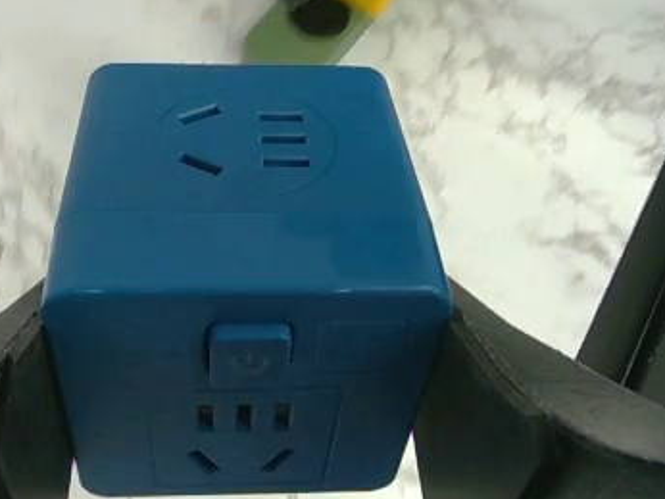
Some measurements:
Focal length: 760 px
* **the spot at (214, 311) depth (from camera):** 11 centimetres
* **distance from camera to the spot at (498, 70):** 47 centimetres
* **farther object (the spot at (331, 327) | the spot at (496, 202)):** The spot at (496, 202)
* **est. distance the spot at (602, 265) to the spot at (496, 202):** 7 centimetres
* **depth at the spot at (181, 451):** 13 centimetres
